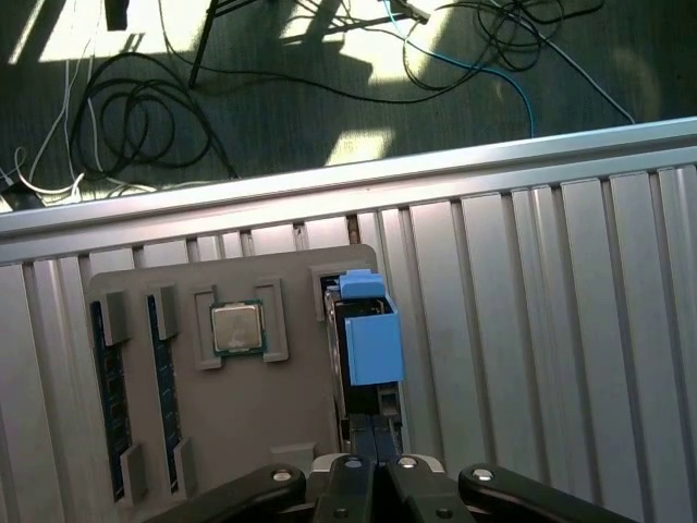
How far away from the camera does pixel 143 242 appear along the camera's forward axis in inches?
12.49

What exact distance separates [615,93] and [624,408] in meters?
1.181

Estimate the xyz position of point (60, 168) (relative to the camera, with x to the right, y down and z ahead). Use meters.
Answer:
(-0.768, -0.264, 1.135)

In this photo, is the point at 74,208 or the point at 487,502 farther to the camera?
the point at 74,208

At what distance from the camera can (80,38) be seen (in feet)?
3.715

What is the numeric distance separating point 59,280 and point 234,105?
3.128 feet

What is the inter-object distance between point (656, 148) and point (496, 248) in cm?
15.2

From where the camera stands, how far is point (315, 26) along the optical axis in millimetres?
1157

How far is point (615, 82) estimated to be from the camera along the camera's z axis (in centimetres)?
119.9

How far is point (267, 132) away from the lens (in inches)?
45.54

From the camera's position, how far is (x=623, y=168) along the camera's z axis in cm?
33.2

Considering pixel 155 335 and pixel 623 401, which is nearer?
pixel 155 335

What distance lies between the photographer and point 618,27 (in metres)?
1.192

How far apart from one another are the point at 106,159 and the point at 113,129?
8.4cm

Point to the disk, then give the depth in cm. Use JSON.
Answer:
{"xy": [375, 345], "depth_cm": 16.4}

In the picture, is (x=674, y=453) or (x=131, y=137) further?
(x=131, y=137)

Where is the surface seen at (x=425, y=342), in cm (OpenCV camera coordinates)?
(5.8, 5.7, 32.8)

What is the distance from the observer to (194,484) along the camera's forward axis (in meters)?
0.306
